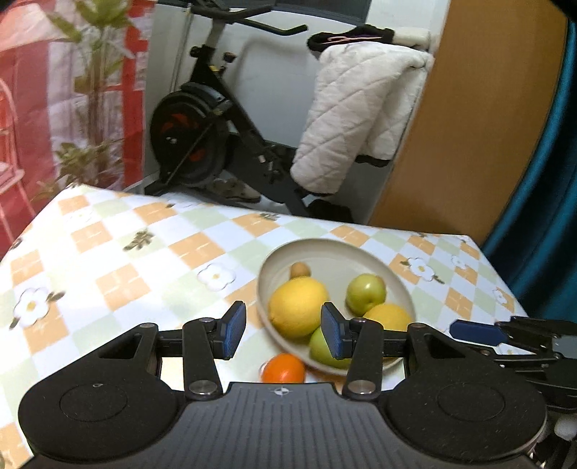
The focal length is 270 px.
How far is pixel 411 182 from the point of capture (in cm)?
58.2

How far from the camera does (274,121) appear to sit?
1.22 metres

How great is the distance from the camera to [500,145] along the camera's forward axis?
17.10 inches

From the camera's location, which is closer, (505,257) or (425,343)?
(425,343)

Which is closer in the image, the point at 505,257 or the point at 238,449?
the point at 238,449

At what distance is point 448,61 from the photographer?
39.4 centimetres

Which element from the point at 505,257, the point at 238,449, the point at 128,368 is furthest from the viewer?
the point at 505,257

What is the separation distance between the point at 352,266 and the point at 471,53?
1.755ft

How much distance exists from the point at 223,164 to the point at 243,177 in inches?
4.06

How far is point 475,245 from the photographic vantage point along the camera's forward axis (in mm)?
536

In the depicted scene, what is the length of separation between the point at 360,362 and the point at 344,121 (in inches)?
27.84

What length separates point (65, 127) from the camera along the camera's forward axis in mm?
546

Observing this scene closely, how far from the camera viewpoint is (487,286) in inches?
16.18

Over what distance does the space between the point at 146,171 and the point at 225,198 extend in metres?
0.47

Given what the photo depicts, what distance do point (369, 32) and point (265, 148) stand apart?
21.32 inches

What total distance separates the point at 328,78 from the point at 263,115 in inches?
24.06

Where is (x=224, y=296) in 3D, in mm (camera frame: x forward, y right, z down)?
(293, -64, 58)

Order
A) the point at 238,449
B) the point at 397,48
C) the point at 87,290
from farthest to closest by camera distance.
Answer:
the point at 397,48 > the point at 87,290 > the point at 238,449

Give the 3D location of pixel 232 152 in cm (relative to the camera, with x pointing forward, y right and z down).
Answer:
(110.5, -21.5, -39.7)

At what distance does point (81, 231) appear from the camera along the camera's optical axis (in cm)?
30.9

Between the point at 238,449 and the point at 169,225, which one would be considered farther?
the point at 169,225

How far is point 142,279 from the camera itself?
11.09 inches

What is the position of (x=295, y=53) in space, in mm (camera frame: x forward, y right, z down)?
(1001, 60, -860)
